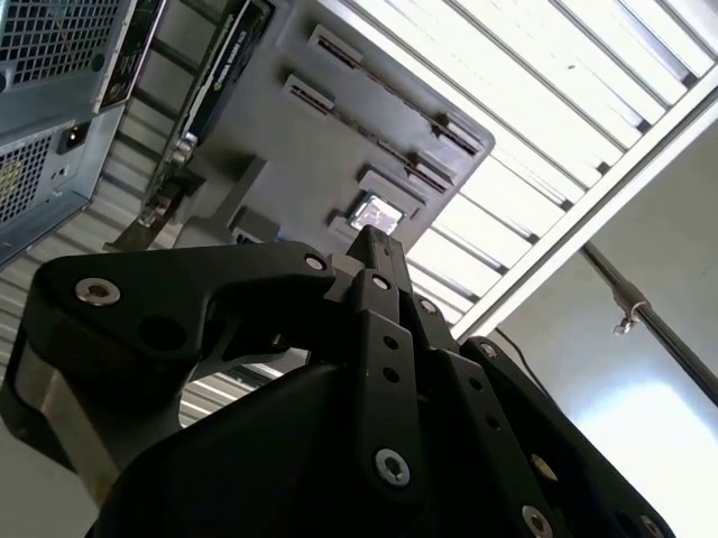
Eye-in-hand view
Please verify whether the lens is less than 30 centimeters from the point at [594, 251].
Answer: no
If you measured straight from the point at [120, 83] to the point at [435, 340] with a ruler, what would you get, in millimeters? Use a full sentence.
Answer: The point at [120, 83] and the point at [435, 340] sit about 299 millimeters from each other.
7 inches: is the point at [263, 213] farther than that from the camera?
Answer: yes
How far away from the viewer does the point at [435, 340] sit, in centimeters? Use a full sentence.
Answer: Looking through the camera, the point at [435, 340] is about 10.9 centimeters away.
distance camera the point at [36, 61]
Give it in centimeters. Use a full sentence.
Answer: From where the picture was taken, the point at [36, 61] is about 20.2 centimeters away.
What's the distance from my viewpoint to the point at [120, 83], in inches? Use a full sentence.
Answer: The z-distance from the camera to the point at [120, 83] is 11.8 inches.
